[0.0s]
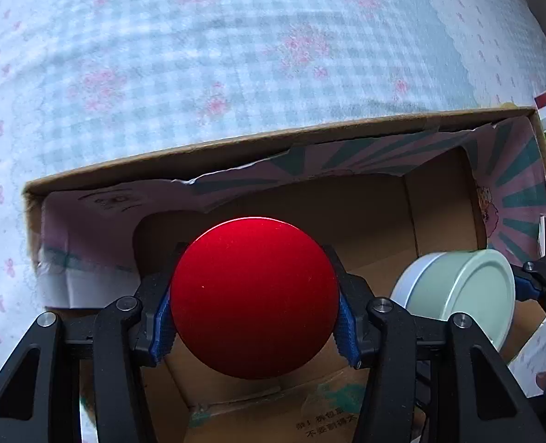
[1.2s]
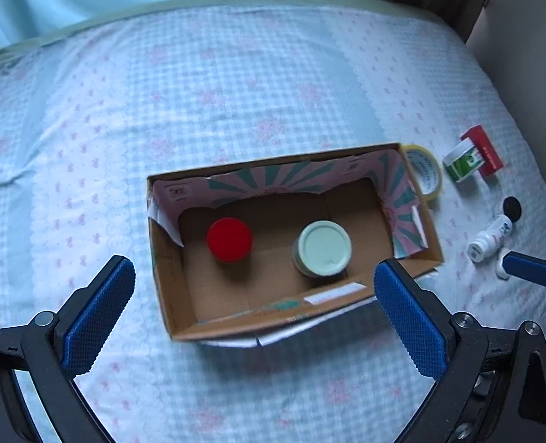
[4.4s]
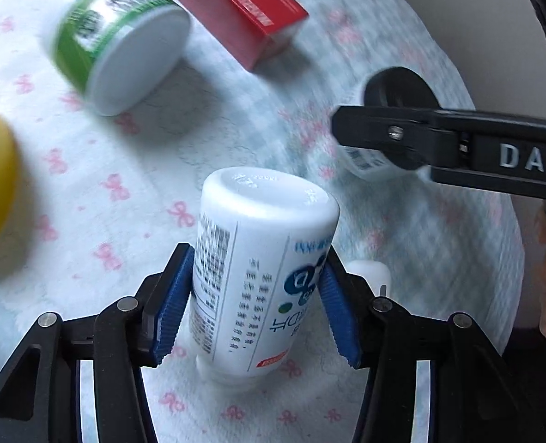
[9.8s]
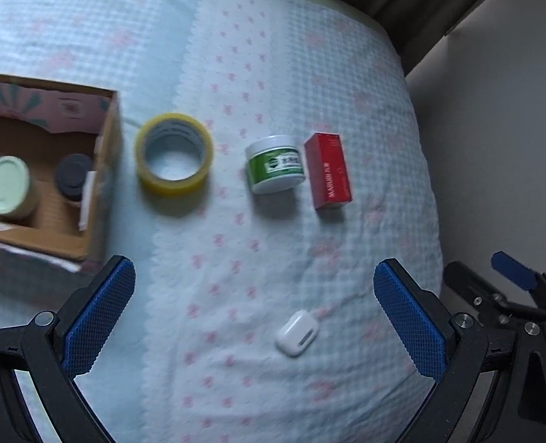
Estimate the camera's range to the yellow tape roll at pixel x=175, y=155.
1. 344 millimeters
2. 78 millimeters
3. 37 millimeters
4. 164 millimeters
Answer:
1
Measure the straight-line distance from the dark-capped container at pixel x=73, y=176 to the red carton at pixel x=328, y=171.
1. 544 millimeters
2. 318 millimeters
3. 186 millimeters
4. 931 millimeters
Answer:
2
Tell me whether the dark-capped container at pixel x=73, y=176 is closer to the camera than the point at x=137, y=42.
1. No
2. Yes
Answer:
2
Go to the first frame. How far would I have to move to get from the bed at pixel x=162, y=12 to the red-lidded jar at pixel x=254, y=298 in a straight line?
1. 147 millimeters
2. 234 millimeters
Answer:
2
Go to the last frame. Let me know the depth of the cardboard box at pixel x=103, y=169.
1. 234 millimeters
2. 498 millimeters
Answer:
1
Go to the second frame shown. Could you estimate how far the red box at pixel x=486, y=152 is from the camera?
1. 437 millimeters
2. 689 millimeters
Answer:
1
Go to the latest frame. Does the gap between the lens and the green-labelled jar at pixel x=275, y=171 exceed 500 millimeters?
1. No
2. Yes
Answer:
1
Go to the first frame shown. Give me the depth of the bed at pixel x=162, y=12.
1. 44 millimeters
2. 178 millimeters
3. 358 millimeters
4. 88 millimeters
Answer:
2
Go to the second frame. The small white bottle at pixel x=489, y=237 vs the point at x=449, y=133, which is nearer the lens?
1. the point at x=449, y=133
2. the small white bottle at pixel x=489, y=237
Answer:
2
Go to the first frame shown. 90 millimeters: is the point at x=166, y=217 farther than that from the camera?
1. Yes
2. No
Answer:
1
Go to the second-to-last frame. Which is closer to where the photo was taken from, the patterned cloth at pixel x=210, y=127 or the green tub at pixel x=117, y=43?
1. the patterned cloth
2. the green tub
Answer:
2
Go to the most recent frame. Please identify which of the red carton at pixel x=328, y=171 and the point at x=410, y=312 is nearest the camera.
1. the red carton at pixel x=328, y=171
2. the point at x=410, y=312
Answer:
2
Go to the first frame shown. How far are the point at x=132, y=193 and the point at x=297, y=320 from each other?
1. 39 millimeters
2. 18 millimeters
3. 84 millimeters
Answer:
3
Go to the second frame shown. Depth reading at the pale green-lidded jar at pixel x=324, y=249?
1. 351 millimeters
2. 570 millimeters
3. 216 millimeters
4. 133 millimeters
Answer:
1
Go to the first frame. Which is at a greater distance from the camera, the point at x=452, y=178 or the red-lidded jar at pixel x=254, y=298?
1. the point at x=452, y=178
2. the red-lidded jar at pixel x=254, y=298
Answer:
1
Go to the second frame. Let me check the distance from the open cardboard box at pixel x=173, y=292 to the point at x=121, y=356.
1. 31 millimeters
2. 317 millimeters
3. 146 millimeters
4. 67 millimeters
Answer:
3
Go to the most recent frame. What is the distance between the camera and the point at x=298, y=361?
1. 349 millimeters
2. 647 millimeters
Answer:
1
